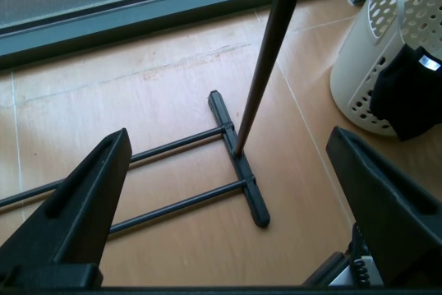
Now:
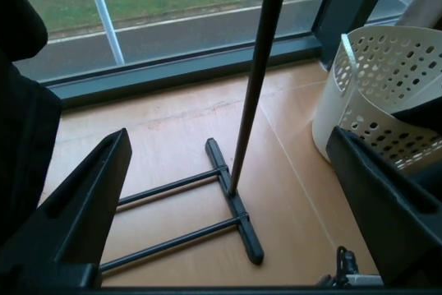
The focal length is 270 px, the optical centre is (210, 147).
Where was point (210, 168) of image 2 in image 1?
[214, 126]
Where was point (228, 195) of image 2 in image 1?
[234, 156]
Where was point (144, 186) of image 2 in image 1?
[142, 146]
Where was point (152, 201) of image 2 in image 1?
[151, 162]
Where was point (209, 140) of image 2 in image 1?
[212, 92]
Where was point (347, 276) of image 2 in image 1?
[362, 258]
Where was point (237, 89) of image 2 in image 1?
[245, 29]
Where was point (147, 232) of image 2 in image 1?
[147, 195]
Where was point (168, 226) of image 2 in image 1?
[169, 188]
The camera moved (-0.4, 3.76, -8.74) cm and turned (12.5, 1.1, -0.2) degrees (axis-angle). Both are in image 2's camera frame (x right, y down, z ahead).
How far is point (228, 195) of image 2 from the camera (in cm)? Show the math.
Match in image 1: (234, 156)
Lens distortion: small
With the camera's turn undone = (234, 156) rotated by (-12.5, -1.1, 0.2) degrees = (229, 216)
Disparity in y = 216 - 195 = 21 px
Pixels from centre = 216 - 147 = 69 px
Depth = (focal length * move down - pixels from centre * move ahead) / disparity = (270 * 3.76 - 69 * (-8.74)) / 21 = (1015.2 - (-603.06)) / 21 = 1618.26 / 21 = 77.1 cm
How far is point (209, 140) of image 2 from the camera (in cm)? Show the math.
Match in image 1: (212, 92)
Lens distortion: small
With the camera's turn undone = (212, 92) rotated by (-12.5, -1.1, 0.2) degrees = (207, 152)
Disparity in y = 152 - 140 = 12 px
Pixels from centre = 152 - 147 = 5 px
Depth = (focal length * move down - pixels from centre * move ahead) / disparity = (270 * 3.76 - 5 * (-8.74)) / 12 = (1015.2 - (-43.7)) / 12 = 1058.9 / 12 = 88.2 cm
